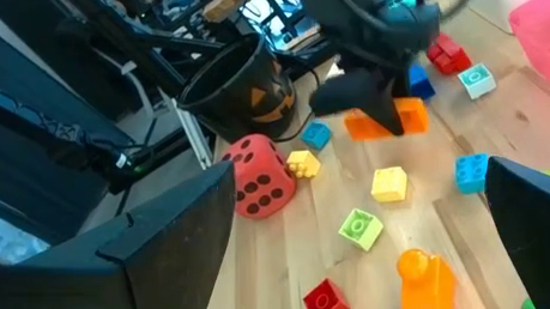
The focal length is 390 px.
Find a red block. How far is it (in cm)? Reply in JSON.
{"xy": [325, 302], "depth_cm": 36.5}
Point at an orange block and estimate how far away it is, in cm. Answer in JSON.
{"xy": [428, 283], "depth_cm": 30.3}
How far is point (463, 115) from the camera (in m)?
0.463
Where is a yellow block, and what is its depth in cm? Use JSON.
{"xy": [388, 183], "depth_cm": 42.3}
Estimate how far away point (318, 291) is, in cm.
37.4
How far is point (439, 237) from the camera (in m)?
0.370
